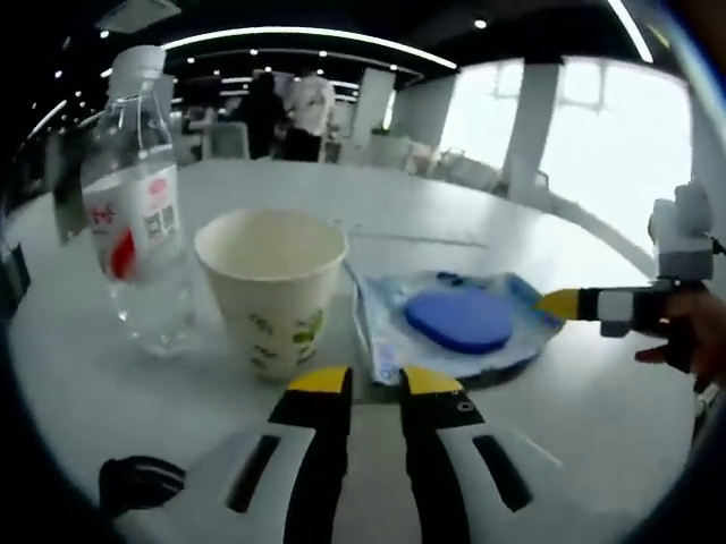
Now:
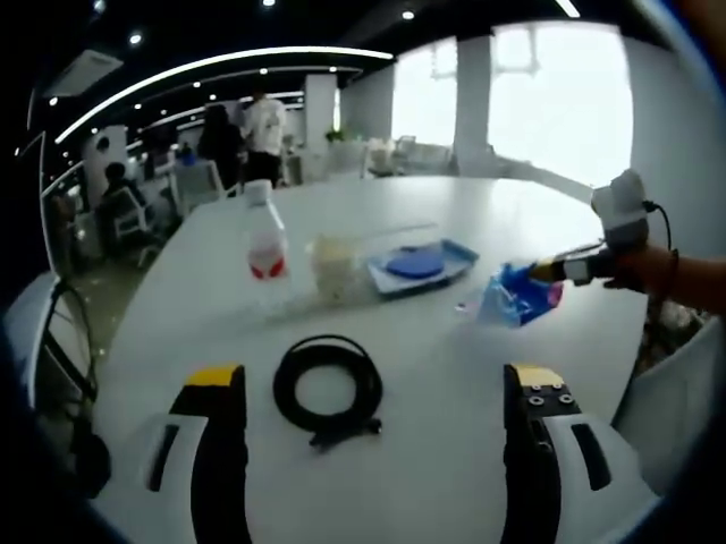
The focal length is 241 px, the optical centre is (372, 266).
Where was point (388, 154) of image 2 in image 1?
[432, 163]
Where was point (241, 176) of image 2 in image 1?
[273, 149]
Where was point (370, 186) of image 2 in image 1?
[407, 181]
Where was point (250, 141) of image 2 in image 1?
[291, 116]
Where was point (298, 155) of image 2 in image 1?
[340, 143]
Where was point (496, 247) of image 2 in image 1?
hidden
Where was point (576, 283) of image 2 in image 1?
moved
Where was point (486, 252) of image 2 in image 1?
hidden
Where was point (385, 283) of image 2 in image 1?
[391, 347]
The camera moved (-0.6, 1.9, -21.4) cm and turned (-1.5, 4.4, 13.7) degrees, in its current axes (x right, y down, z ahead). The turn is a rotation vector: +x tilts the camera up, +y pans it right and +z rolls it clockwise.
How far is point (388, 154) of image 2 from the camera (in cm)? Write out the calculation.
Match in image 1: (432, 163)
Lens distortion: too large to triangulate
Depth by eye ~ 300.3 cm
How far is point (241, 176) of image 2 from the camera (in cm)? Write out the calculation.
Match in image 1: (273, 149)
Lens distortion: too large to triangulate
Depth by eye ~ 225.6 cm
